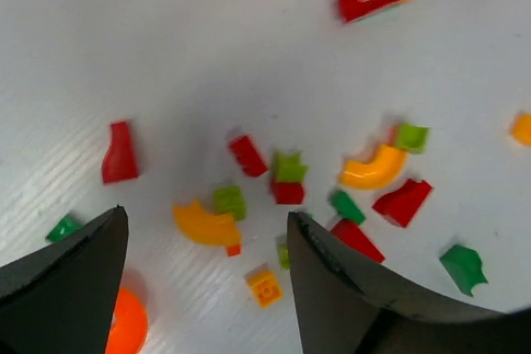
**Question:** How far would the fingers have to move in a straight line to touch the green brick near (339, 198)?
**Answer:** 13.5 cm.

